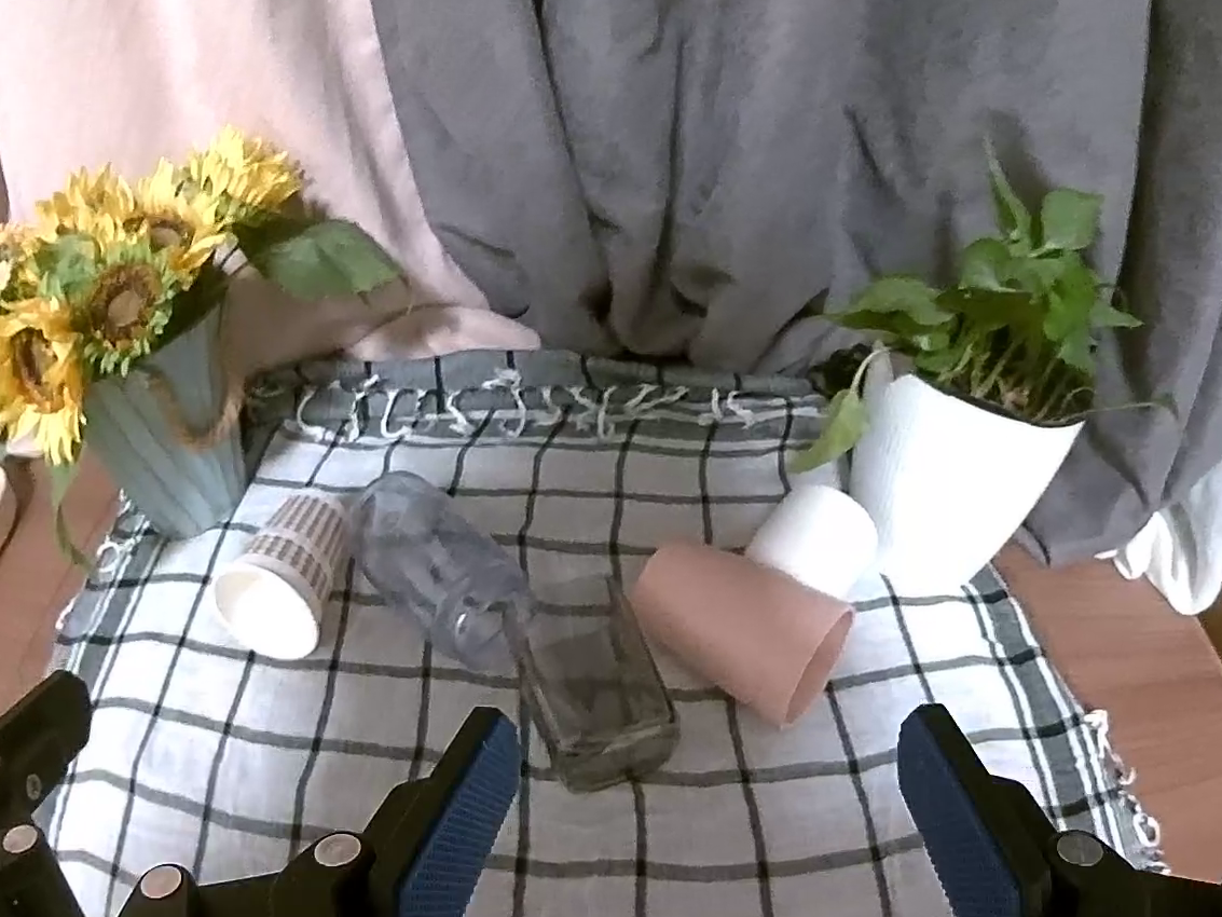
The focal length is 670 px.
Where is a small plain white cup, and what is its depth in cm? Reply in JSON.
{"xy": [813, 541], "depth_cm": 37.6}
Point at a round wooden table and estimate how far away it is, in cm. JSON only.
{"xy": [1131, 665], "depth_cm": 41.2}
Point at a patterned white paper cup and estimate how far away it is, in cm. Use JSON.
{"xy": [285, 578], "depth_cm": 30.3}
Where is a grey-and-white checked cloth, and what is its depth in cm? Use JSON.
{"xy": [700, 880], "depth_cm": 28.4}
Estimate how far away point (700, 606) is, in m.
0.34
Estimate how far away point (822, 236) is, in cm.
42.1
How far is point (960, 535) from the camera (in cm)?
39.1
